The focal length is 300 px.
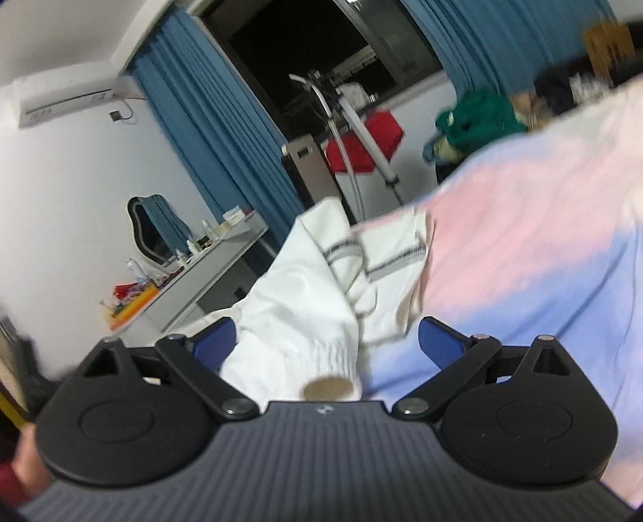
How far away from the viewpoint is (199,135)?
199.4 centimetres

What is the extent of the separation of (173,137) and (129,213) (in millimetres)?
784

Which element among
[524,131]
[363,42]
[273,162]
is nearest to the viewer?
[524,131]

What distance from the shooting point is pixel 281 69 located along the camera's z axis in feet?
5.887

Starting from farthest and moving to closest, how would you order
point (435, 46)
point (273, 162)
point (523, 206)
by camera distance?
point (273, 162)
point (435, 46)
point (523, 206)

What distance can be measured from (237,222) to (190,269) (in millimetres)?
627

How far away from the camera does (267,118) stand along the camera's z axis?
1.831 metres

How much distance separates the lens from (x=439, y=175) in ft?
4.510

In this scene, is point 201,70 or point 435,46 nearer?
point 435,46

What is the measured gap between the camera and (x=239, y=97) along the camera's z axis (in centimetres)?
174.3

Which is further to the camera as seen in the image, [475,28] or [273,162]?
[273,162]

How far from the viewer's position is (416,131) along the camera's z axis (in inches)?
62.21

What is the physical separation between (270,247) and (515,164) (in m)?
1.865

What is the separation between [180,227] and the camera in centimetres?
191.8

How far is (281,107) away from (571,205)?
6.745ft

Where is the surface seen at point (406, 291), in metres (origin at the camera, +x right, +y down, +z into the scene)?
(0.100, 0.046, 0.361)

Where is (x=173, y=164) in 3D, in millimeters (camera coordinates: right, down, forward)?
(-1213, -716, 2073)

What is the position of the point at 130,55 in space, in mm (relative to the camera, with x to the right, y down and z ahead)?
(-1572, -1596, 1589)

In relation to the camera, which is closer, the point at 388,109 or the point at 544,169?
the point at 544,169

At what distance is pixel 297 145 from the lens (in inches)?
46.26

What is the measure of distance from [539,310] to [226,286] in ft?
7.002

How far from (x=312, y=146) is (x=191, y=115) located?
1.281 m

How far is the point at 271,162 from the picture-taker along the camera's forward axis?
6.325 ft
